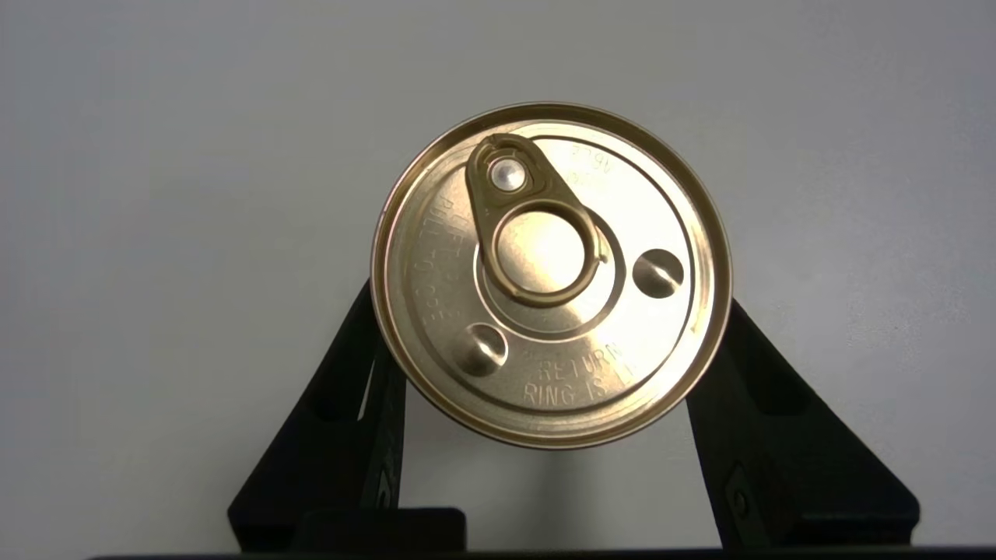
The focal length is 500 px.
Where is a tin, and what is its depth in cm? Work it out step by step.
Pixel: (551, 274)
Opposite edges: (371, 276), (731, 276)
Apparent span = 731 - 371 = 360 px
True span: about 6.8 cm
Depth = focal length * true span / apparent span = 500 * 6.8 / 360 = 9.4 cm
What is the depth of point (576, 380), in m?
0.090
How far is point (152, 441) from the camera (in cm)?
18.6
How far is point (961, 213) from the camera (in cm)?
16.4
